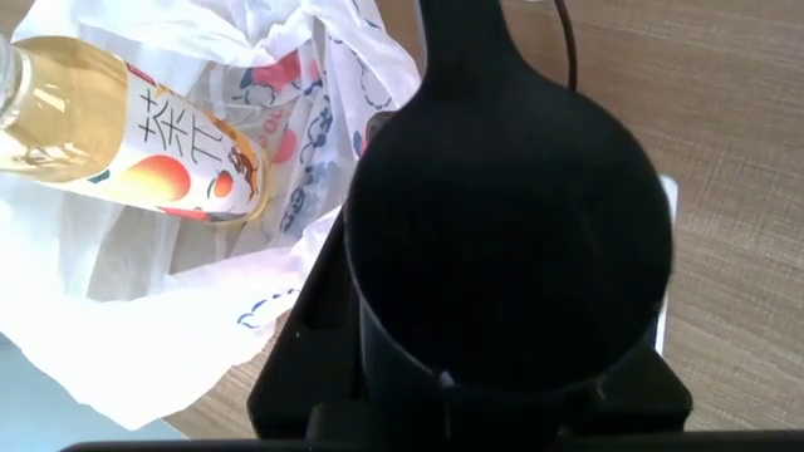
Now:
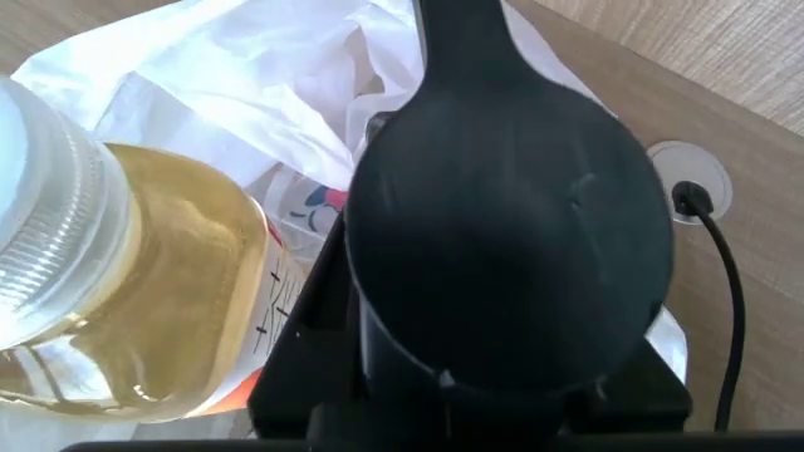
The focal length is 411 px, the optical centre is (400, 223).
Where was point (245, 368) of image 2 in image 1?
[142, 147]
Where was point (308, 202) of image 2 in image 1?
[242, 86]
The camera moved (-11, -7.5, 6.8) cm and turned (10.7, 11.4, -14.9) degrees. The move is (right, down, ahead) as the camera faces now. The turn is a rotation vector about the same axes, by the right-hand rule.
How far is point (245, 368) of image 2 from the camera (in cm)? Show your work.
Match in image 1: (142, 147)
Lens distortion: small
Corrected for the turn = (142, 147) rotated by (-10.7, -11.4, 14.9) degrees = (47, 136)
Disparity in y = 136 − 368 = -232 px
Pixels from centre = 136 − 223 = -87 px
Depth = (focal length × move down − pixels from centre × move ahead) ÷ disparity = (411 × (-7.5) − (-87) × 6.8) ÷ (-232) = (-3082.5 − (-591.6)) ÷ (-232) = -2490.9 ÷ (-232) = 10.7 cm
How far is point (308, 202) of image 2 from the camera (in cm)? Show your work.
Match in image 1: (242, 86)
Lens distortion: small
Corrected for the turn = (242, 86) rotated by (-10.7, -11.4, 14.9) degrees = (186, 111)
Disparity in x = 186 − 308 = -122 px
Pixels from centre = 186 − 400 = -214 px
Depth = (focal length × move right − pixels from centre × move ahead) ÷ disparity = (411 × (-11) − (-214) × 6.8) ÷ (-122) = (-4521 − (-1455.2)) ÷ (-122) = -3065.8 ÷ (-122) = 25.1 cm
